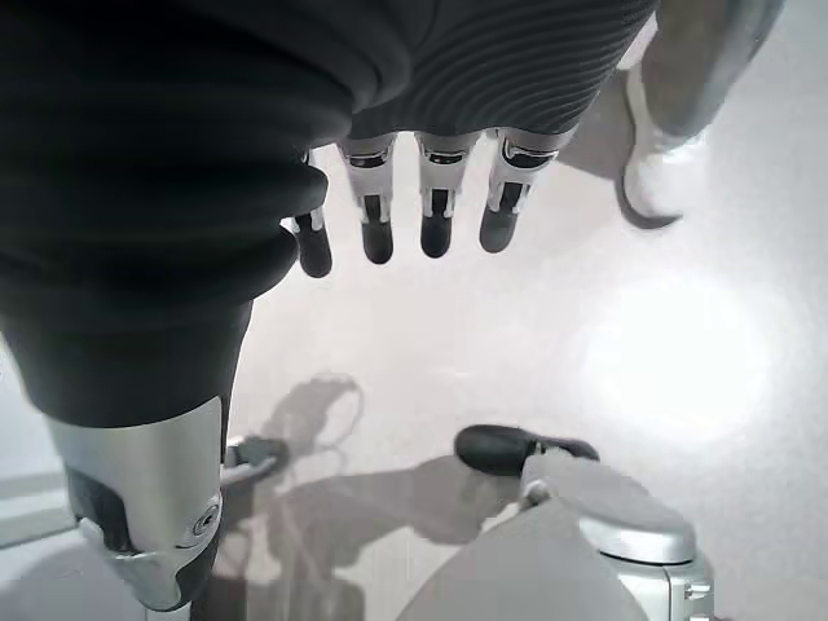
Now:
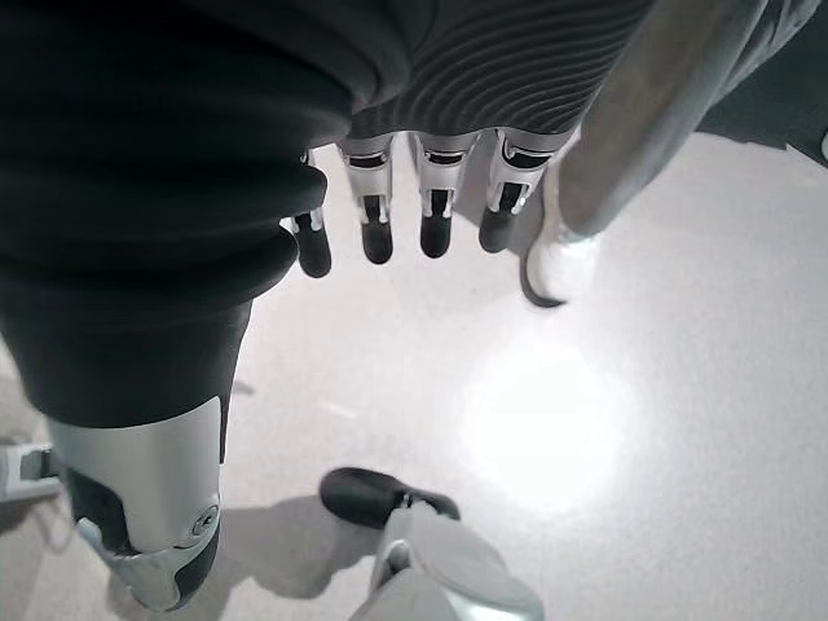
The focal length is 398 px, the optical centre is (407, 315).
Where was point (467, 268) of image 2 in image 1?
[556, 208]
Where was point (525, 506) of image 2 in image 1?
[670, 439]
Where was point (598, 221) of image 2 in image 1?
[700, 115]
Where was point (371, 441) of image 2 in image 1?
[493, 398]
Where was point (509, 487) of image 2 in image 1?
[647, 422]
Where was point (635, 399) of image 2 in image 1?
[786, 306]
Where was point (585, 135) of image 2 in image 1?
[661, 25]
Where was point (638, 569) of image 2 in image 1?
[817, 489]
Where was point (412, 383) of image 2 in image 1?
[521, 336]
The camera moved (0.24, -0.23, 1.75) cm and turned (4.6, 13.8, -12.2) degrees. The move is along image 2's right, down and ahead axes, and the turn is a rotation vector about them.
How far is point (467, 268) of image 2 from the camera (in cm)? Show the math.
In image 1: (556, 208)
Lens distortion: small
Without the rotation = (556, 208) rotated by (-4.6, -13.8, 12.2) degrees = (467, 268)
Parallax in x = 467 - 467 = 0 px, too small to triangulate
Estimated depth ≈ 67.7 cm
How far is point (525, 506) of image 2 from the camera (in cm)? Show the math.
In image 1: (670, 439)
Lens distortion: small
Without the rotation = (670, 439) rotated by (-4.6, -13.8, 12.2) degrees = (524, 499)
Parallax in y = 499 - 506 = -7 px, too small to triangulate
Estimated depth ≈ 58.2 cm
